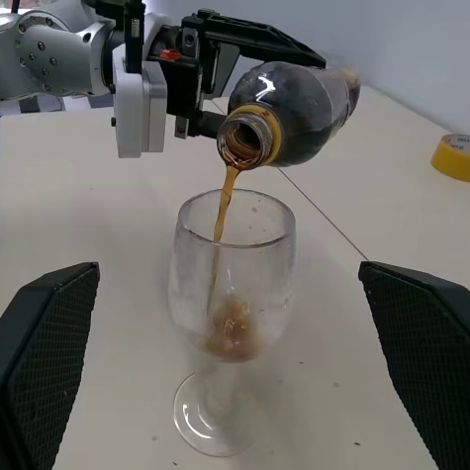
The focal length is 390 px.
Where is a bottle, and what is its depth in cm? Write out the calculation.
Location: (288, 108)
Edge pixels: (282, 165), (294, 66)
Apparent size = √((294 − 282)² + (165 − 66)²) = 100 px
Real size ≈ 5.1 cm
Depth = focal length × real size / apparent size = 390 × 5.1 / 100 = 19.9 cm
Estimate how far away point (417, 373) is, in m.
0.079
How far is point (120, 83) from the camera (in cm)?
19.9
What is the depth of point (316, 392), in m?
0.325
